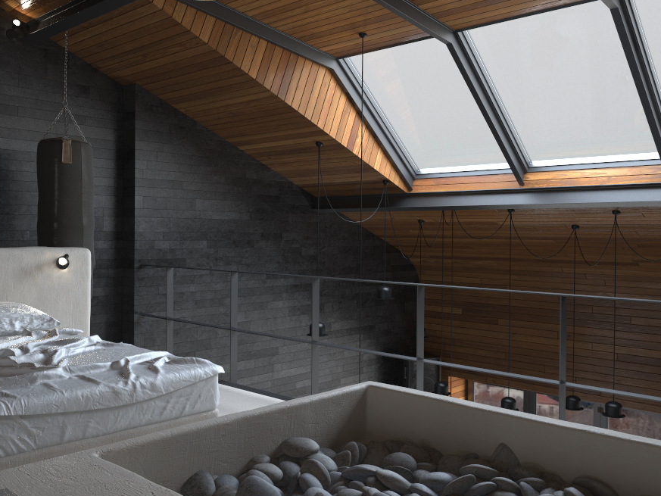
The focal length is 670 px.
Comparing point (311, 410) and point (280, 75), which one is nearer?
point (311, 410)

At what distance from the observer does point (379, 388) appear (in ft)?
9.27

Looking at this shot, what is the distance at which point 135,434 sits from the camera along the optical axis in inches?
106

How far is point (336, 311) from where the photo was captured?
27.8 feet

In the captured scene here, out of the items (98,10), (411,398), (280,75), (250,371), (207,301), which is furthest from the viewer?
(250,371)

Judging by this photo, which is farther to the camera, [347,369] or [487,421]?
[347,369]

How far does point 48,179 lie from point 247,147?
95.4 inches

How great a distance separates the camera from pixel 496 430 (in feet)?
8.03

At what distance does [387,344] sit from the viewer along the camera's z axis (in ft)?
30.4

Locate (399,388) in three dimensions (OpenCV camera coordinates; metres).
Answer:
(0.29, 0.58, 2.80)

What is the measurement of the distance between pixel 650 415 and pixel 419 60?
206 inches

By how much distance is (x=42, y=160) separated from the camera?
5.22 m

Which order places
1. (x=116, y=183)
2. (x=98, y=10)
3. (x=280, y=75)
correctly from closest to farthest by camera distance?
(x=98, y=10), (x=280, y=75), (x=116, y=183)

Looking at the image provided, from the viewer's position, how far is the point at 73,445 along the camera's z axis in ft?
8.24

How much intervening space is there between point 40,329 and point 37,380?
1.41 metres

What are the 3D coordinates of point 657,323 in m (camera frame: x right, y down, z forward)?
(3.69, 0.85, 7.57)

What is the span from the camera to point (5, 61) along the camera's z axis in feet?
18.5

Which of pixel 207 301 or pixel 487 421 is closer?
pixel 487 421

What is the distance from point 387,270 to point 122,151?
4.10 metres

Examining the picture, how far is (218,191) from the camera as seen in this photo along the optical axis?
7.08m

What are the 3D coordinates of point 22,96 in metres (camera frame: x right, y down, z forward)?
(-2.65, -1.30, 5.76)

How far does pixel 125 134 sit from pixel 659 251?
5.50 meters

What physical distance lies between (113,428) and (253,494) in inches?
31.8
